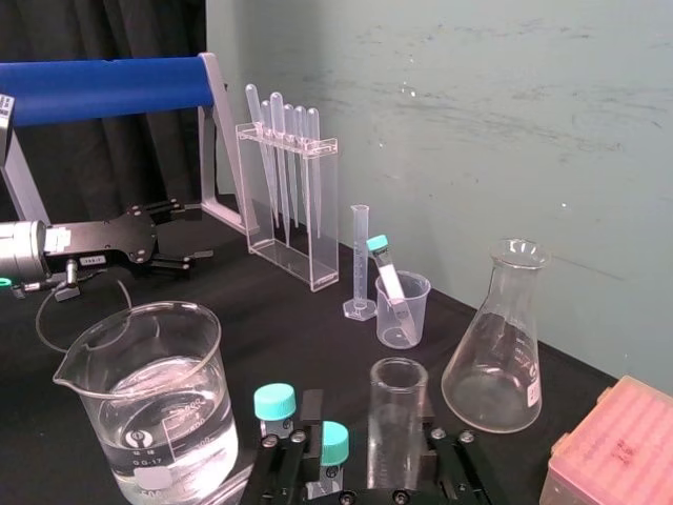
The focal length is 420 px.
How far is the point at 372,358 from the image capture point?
0.43 meters

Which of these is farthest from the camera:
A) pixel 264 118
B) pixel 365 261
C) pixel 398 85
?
pixel 398 85

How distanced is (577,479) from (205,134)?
67.3 centimetres

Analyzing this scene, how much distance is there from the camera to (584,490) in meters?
0.25

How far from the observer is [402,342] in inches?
17.04

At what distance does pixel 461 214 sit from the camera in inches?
30.97

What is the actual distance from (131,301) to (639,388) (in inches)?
21.23

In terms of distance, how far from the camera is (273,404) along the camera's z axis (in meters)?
0.21

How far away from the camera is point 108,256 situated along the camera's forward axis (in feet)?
1.30

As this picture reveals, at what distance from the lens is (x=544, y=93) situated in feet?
1.98

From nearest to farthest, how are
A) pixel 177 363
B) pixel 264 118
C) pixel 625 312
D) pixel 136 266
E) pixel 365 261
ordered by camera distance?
pixel 177 363 → pixel 136 266 → pixel 365 261 → pixel 264 118 → pixel 625 312

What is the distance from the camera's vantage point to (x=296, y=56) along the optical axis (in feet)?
3.33

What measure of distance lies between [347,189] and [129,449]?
2.760 ft

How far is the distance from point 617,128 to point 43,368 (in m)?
0.74

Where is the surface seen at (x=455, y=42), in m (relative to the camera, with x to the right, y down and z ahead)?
(0.192, -0.360, 0.684)

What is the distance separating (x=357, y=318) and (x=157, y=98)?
0.41m

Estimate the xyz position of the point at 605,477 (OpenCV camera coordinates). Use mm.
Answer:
(162, 134, 251)

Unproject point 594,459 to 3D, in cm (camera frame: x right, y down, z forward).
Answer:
(16.2, 12.8, 26.2)

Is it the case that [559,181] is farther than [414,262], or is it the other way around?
[414,262]

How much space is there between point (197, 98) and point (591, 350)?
2.415 ft

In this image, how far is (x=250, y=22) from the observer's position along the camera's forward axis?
1113mm

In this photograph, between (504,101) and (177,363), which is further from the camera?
(504,101)

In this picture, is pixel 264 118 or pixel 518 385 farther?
pixel 264 118
